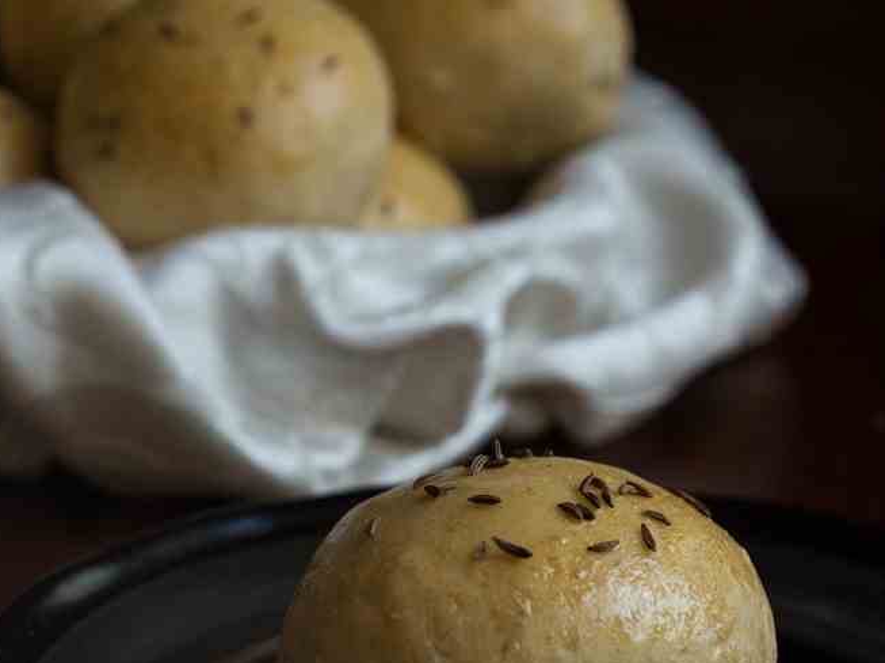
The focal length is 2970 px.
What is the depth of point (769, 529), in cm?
49.0
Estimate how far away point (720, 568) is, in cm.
43.7
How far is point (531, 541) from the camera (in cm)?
42.5
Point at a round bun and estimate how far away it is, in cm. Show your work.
Location: (527, 654)
Endpoints: (283, 658), (775, 654)
Apparent size = sqrt((775 - 283)^2 + (658 - 654)^2) = 492 px
Real size: about 7.0 cm
Depth = focal length * real size / apparent size = 2970 * 7.0 / 492 = 42.3 cm
